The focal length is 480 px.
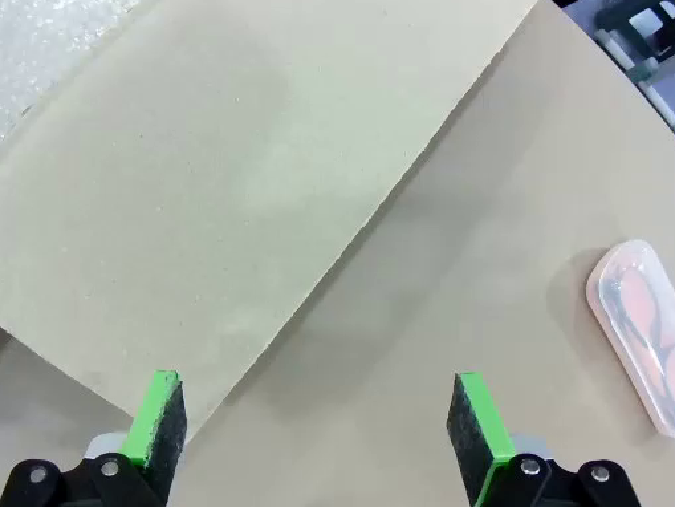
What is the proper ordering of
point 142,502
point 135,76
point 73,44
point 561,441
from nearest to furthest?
point 142,502 < point 135,76 < point 73,44 < point 561,441

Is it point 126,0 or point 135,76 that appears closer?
point 135,76

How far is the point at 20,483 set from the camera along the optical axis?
0.246 feet

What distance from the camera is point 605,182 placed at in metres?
0.29

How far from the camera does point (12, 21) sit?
0.21m

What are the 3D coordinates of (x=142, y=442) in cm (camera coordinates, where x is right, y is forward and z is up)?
(-4.4, 9.6, -4.3)

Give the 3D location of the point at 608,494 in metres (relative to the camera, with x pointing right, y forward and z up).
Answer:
(0.055, 0.078, -0.049)

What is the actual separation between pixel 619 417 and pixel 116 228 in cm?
32.7

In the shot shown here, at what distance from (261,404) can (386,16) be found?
196mm

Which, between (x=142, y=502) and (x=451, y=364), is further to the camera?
(x=451, y=364)

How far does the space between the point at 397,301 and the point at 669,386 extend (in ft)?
0.77

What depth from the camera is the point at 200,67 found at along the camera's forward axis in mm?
158

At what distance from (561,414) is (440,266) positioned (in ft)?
0.42

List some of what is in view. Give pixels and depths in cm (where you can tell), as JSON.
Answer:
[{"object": "pink glasses case", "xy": [653, 337]}, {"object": "table", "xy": [480, 303], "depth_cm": 26.4}]

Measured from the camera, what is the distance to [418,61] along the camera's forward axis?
210 millimetres

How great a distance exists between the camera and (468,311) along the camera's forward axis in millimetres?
262

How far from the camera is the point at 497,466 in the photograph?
96 millimetres

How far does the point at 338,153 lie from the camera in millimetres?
196
